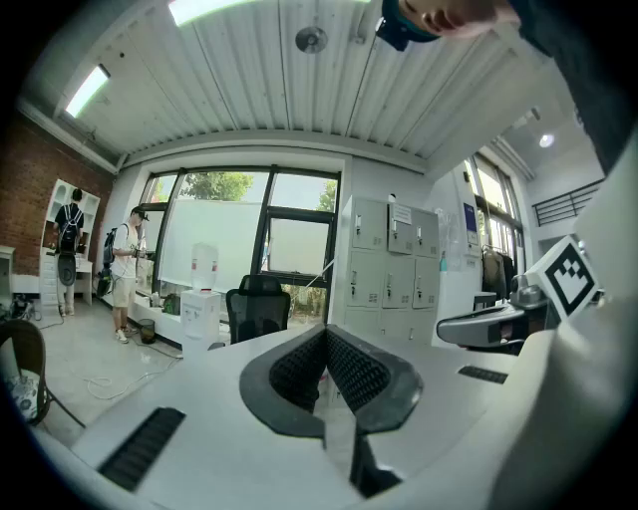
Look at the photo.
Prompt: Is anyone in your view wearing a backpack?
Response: Yes, a person on the left side is wearing a backpack.

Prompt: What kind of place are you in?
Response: You are in a bright indoor room with large windows, white walls and a brick wall on the left.

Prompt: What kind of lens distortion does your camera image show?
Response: Strong fisheye distortion

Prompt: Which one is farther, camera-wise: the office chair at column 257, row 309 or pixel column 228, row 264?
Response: Pixel column 228, row 264

